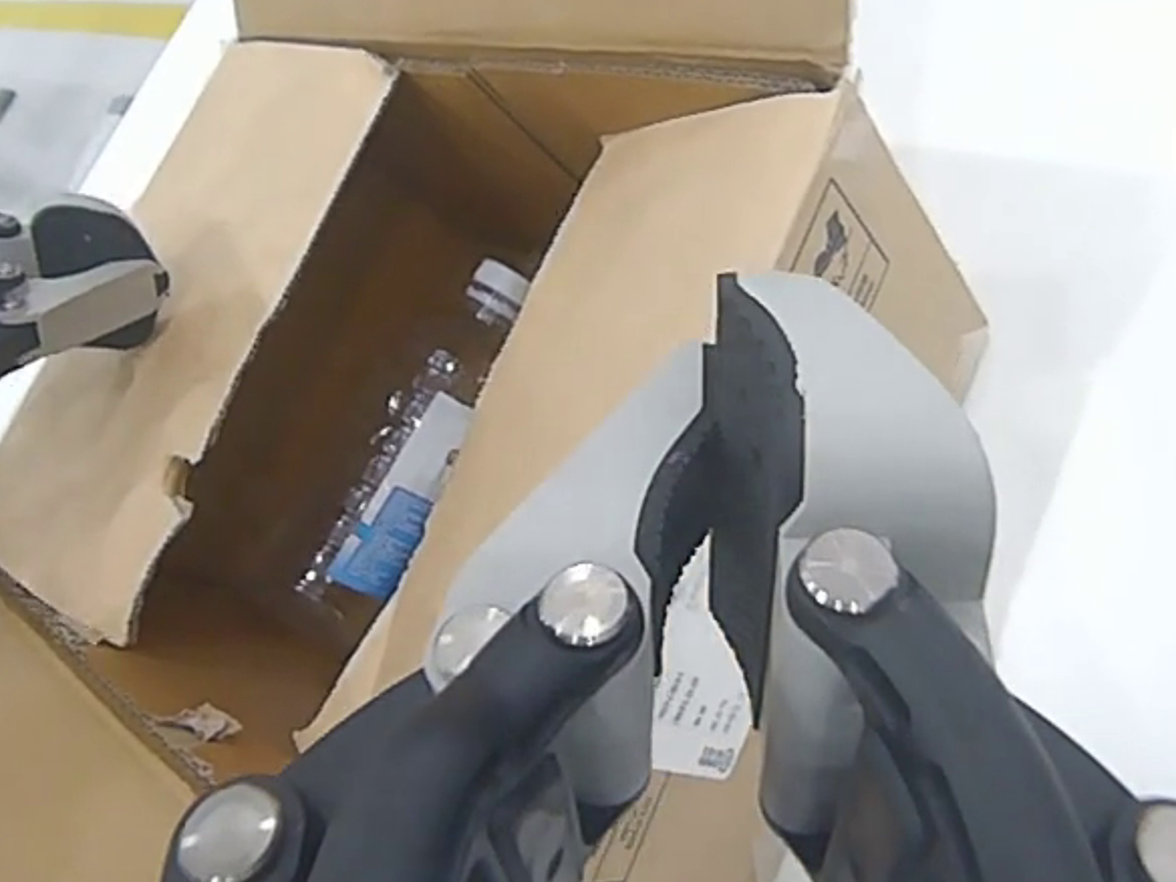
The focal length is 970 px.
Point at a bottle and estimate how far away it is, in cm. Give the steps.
Location: (357, 566)
Edges: (326, 627), (506, 264)
Apparent span = √((506 - 326)² + (627 - 264)²) = 405 px
Actual span ≈ 17.6 cm
Depth = focal length · actual span / apparent span = 970 · 17.6 / 405 = 42.2 cm
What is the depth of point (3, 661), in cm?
29.8
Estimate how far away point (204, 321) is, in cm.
32.8
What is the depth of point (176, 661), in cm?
32.4
